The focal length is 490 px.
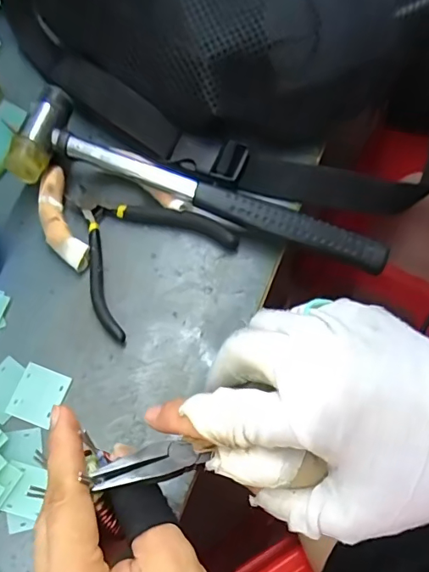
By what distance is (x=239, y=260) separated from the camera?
1.126ft

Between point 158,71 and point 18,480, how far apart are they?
279 mm

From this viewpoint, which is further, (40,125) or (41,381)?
(40,125)

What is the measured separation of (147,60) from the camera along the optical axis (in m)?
0.372

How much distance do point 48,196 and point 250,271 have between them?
5.56 inches

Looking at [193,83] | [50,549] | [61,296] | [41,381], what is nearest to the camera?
[50,549]

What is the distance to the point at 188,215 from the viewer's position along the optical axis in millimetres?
349

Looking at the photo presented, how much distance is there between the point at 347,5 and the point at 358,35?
0.056ft

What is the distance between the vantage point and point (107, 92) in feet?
1.254

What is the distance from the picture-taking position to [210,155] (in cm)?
37.1

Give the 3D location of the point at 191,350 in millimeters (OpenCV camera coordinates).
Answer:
(-15, 42, 305)

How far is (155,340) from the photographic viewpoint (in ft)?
1.008

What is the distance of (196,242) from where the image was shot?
0.349 m

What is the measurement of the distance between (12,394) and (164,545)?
15.5 centimetres

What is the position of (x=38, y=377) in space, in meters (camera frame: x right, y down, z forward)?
(-0.108, 0.056, 0.286)

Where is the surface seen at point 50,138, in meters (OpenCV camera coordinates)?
(-0.109, -0.089, 0.347)

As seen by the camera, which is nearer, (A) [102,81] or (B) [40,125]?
(B) [40,125]

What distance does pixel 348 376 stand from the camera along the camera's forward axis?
18.3 centimetres

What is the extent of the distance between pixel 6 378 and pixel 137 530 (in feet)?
0.503

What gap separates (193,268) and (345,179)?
0.121m

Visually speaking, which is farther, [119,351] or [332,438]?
[119,351]

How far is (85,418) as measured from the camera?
0.910ft

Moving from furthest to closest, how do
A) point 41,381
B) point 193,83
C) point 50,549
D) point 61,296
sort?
point 193,83 > point 61,296 > point 41,381 > point 50,549
